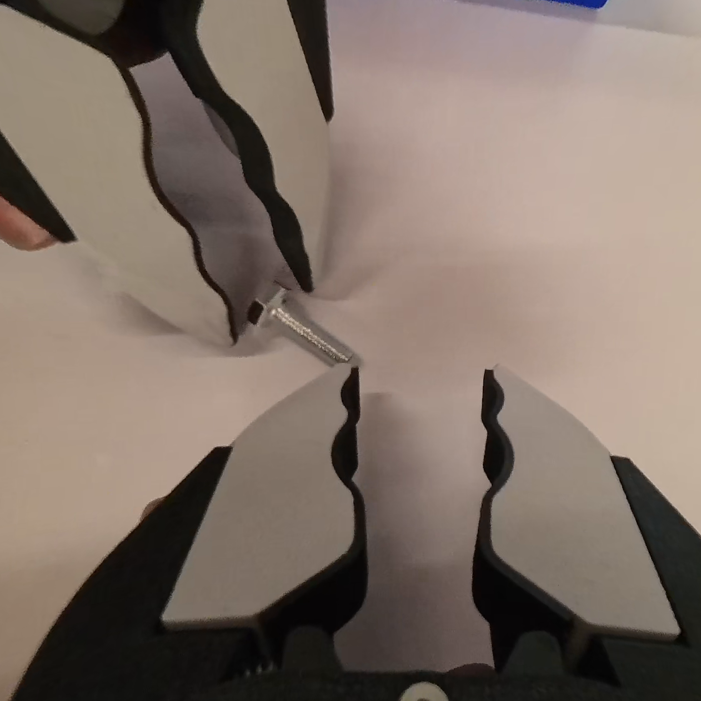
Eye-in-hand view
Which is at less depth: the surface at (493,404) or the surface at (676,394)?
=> The surface at (493,404) sits closer.
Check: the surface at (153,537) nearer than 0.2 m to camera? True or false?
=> True.
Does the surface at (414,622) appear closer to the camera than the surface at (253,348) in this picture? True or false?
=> True.
